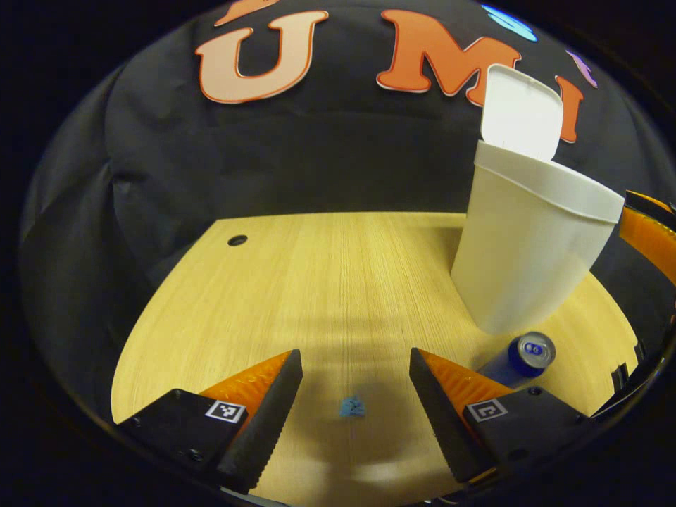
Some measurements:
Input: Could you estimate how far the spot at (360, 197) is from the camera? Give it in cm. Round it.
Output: Approximately 51 centimeters
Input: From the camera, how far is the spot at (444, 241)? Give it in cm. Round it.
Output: Approximately 43 centimeters
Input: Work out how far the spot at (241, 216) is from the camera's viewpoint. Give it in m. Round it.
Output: Approximately 0.55 meters
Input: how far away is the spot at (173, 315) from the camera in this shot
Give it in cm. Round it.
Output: Approximately 29 centimeters
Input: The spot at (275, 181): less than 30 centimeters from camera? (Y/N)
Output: N
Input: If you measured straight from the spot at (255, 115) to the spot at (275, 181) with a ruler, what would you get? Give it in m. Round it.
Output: Approximately 0.19 meters
